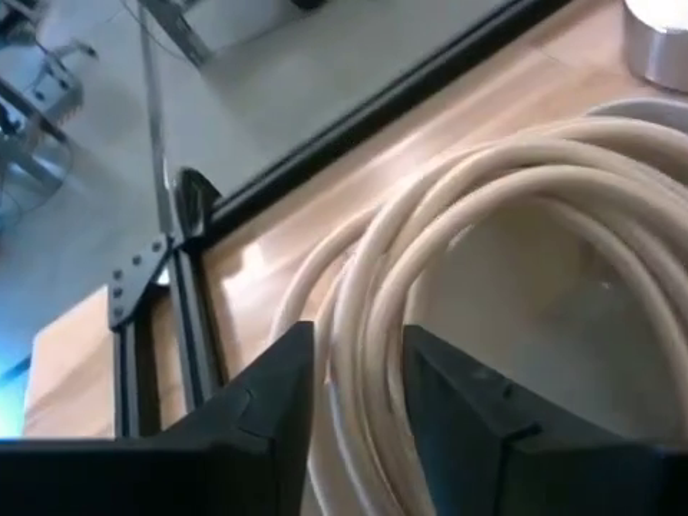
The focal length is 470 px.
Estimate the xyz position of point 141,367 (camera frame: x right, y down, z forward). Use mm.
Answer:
(-143, 77, 317)

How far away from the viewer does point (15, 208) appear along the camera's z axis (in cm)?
283.7

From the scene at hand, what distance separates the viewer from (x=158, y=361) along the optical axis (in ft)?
1.08

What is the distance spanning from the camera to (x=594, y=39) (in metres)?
0.33

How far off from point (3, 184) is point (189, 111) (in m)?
1.47

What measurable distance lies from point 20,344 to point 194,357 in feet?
7.47

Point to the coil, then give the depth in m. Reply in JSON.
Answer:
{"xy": [354, 330], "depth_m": 0.115}

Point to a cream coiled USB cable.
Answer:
(526, 215)

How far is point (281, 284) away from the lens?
12.65 inches

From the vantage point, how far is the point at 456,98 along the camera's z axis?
35.6 centimetres

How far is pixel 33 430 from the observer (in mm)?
341

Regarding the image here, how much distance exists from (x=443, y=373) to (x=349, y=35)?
8.252ft

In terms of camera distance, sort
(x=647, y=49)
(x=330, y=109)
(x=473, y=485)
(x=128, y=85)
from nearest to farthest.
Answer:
1. (x=473, y=485)
2. (x=647, y=49)
3. (x=330, y=109)
4. (x=128, y=85)

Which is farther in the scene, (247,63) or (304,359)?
(247,63)

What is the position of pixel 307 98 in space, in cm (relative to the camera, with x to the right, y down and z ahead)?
(-17.3, -74.2, 215.6)

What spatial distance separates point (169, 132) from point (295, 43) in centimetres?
84.2

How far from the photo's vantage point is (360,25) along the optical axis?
2334 mm

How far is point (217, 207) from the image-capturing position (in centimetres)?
37.8

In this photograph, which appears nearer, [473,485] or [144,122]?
[473,485]
